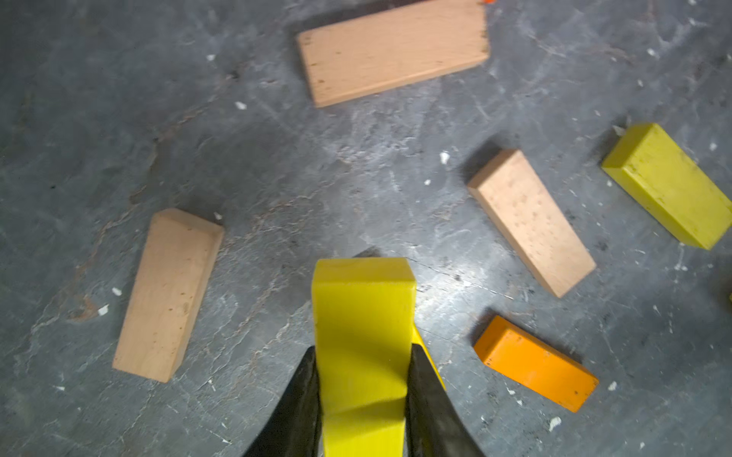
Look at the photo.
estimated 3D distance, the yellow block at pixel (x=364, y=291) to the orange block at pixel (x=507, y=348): 14 cm
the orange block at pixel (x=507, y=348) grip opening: 3 cm
